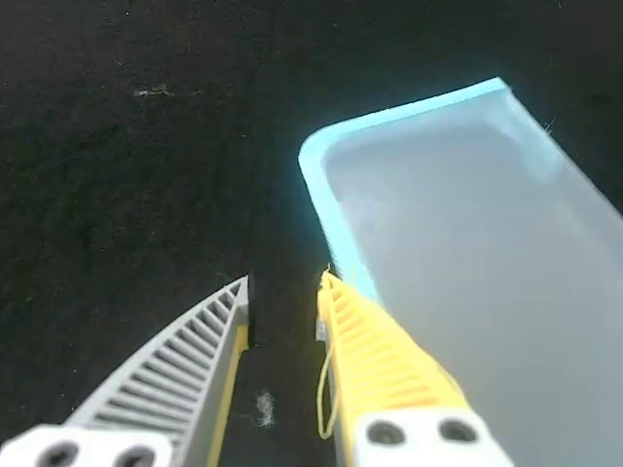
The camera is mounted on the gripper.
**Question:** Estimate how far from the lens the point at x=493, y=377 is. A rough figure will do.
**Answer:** 15 cm

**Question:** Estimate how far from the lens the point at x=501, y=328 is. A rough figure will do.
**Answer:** 16 cm

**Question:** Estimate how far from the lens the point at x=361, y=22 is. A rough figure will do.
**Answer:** 32 cm

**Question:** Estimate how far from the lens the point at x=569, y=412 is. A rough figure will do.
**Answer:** 15 cm

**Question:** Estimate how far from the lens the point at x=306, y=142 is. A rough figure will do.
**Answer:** 25 cm

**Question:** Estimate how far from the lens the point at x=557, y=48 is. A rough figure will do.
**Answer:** 31 cm

